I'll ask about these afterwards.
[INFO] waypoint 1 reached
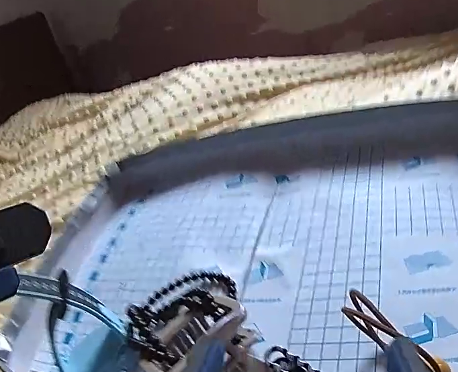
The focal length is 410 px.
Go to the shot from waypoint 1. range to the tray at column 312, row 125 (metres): 0.342
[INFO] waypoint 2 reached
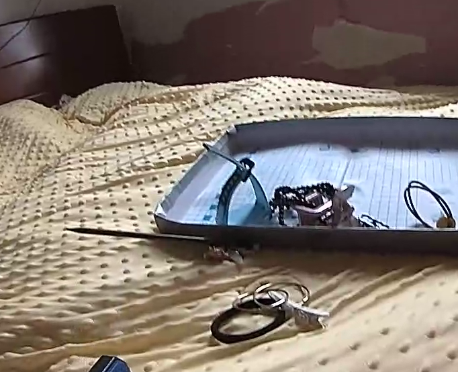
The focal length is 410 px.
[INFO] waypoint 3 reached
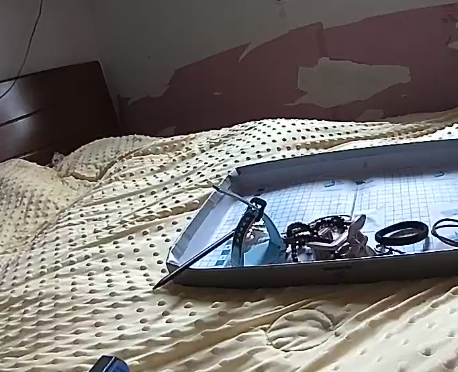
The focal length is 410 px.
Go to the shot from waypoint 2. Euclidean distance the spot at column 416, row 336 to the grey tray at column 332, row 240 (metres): 0.140
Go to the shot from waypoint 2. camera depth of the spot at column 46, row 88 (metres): 1.445
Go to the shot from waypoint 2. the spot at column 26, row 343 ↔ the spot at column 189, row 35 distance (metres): 1.491
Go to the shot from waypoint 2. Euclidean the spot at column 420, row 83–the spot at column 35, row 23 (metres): 1.393
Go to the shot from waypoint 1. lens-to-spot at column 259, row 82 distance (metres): 0.617
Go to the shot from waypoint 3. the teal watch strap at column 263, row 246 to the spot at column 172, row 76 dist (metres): 1.350
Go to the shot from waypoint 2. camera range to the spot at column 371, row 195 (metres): 0.435
